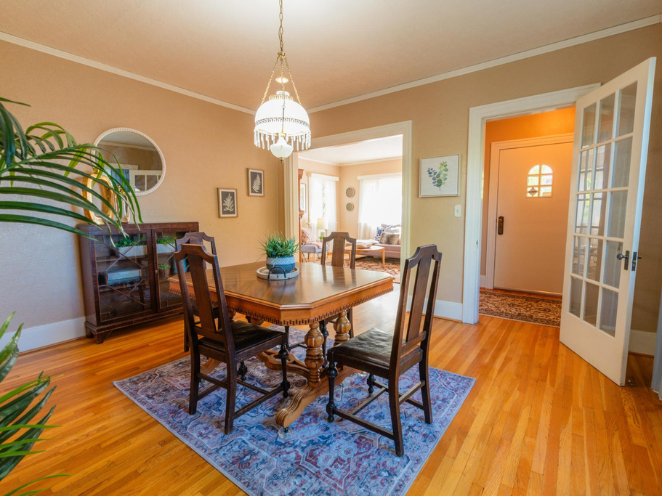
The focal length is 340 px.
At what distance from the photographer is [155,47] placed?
2.74 metres

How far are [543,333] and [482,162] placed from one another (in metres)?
1.67

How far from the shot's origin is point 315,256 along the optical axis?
25.6ft

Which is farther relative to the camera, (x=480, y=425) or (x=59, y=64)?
(x=59, y=64)

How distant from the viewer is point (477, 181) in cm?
322

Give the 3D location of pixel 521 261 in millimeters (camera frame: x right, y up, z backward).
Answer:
(2536, -174, -4538)

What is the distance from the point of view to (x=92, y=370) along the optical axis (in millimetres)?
2463

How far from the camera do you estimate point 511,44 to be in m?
2.77

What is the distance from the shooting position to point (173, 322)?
3498 millimetres

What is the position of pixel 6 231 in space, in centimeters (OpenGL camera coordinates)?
(-252, 13, -266)

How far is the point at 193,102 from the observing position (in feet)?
12.3

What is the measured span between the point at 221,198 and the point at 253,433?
2.87m

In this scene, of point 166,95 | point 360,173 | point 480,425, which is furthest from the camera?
point 360,173

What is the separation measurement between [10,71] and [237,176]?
2111 millimetres

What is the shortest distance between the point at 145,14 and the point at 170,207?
177cm

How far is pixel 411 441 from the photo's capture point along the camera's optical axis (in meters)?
1.71

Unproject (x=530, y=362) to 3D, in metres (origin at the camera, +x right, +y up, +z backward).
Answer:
(1.47, -0.85, -2.52)

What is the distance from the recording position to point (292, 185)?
4588 millimetres

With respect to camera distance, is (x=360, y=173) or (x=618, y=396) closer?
(x=618, y=396)

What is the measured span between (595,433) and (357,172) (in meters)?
8.11

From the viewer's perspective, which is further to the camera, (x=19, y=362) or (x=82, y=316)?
(x=82, y=316)

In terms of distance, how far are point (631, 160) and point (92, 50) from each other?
159 inches

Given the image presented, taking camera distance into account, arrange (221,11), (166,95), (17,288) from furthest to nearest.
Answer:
(166,95) → (17,288) → (221,11)
